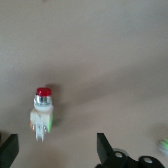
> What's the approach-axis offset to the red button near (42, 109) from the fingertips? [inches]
1.8
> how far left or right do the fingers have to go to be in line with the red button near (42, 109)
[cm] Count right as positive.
-2.7
